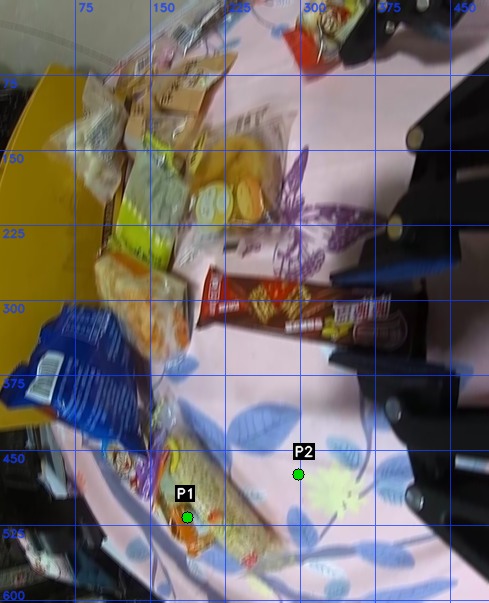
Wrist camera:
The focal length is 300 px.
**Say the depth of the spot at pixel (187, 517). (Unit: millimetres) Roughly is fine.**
151 mm

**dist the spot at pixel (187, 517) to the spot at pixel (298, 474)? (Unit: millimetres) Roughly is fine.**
83 mm

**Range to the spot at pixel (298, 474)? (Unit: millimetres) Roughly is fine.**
133 mm

